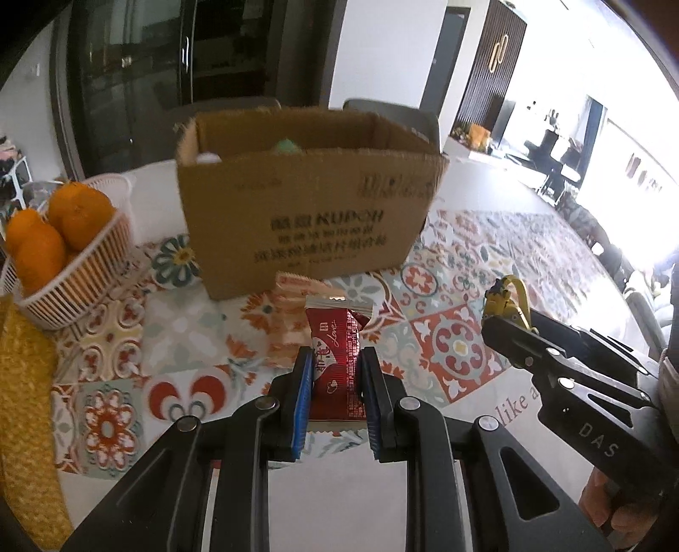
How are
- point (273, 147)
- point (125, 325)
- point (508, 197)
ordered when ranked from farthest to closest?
point (508, 197)
point (273, 147)
point (125, 325)

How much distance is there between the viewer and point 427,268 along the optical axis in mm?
326

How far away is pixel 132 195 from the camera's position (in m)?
0.35

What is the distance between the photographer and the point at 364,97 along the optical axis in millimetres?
1159

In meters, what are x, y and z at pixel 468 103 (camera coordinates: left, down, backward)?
(-1.409, -1.978, -2.003)

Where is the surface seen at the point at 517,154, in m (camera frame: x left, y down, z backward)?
(-2.502, -1.849, -2.600)

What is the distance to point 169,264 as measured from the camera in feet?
0.88

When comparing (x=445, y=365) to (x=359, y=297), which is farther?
(x=359, y=297)

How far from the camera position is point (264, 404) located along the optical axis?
0.08 m

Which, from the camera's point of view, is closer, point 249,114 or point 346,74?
point 249,114

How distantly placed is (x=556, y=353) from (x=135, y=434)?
0.984 feet

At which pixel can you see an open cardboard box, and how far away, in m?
(306, 221), 0.206 m

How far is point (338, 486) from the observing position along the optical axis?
160mm

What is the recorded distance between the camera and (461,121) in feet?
7.15

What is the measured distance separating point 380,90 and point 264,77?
2.190ft

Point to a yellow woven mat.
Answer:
(26, 416)

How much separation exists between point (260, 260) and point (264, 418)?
0.17 metres

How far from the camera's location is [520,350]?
0.10 m

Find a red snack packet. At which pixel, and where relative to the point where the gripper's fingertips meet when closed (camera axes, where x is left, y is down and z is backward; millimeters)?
(338,361), offset (-1, -3, 20)

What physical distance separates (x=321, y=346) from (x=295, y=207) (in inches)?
4.69
